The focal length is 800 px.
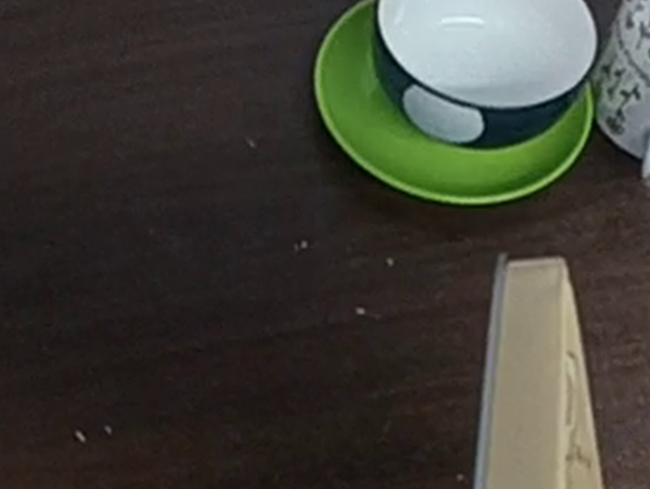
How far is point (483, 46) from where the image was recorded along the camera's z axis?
0.416m

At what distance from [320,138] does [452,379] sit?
14.7 centimetres

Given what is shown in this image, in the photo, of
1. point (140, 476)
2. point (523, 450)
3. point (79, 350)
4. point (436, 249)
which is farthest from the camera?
point (436, 249)

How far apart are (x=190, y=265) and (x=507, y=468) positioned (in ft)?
0.966

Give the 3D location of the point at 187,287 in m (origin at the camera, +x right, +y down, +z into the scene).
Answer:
(-0.066, 0.020, 0.383)

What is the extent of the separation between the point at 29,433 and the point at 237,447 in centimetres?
9.9

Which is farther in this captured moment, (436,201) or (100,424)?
(436,201)

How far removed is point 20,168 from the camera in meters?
0.414

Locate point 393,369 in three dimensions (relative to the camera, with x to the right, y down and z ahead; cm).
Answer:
(3.1, 5.8, 36.4)

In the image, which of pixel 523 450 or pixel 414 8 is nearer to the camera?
pixel 523 450

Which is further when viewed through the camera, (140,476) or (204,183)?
(204,183)

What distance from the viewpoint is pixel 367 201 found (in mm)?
406

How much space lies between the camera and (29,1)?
0.468m

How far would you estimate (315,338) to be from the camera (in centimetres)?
37.1

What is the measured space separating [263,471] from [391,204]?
14.8 centimetres

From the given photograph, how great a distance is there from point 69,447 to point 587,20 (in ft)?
1.066

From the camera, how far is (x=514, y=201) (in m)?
0.406

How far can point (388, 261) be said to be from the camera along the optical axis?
0.390 metres

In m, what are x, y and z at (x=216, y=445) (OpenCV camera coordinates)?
(-0.050, 0.088, 0.347)

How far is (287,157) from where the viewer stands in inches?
16.41

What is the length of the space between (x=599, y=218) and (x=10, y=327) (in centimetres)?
30.6

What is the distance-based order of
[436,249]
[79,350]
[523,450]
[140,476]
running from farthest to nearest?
[436,249], [79,350], [140,476], [523,450]

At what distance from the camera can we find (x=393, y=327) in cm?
37.4
